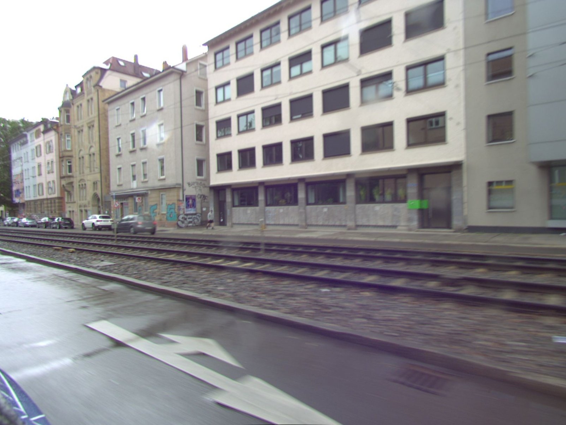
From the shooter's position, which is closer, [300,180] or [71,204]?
[300,180]

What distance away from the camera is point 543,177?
16213 mm

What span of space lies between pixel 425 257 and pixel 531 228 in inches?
425

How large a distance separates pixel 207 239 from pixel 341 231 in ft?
28.2

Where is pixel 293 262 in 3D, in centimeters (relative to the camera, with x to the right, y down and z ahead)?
(30, 132, 963)

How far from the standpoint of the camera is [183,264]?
10003 mm

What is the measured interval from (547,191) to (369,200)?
9211mm

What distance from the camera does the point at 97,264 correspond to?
31.9ft

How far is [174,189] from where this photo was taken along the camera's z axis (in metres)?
33.8

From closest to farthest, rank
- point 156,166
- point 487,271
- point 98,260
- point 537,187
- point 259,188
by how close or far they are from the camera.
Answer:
point 487,271 < point 98,260 < point 537,187 < point 259,188 < point 156,166

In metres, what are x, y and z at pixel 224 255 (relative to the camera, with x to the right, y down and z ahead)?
(-1.85, 1.33, 11.25)

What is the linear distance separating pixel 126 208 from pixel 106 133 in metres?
11.3

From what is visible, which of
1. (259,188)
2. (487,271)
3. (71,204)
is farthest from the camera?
(71,204)

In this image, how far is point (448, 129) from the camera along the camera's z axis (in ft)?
62.2

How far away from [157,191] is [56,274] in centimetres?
2815

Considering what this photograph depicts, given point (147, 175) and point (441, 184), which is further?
point (147, 175)

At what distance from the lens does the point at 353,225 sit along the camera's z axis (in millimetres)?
22880

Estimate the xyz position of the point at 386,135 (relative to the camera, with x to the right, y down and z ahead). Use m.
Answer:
(7.68, -5.57, 26.07)

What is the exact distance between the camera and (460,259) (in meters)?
9.92

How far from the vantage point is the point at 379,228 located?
21.8 metres

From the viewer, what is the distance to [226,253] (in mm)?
11283

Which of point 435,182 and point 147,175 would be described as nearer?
point 435,182

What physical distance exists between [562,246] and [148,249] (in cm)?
1567
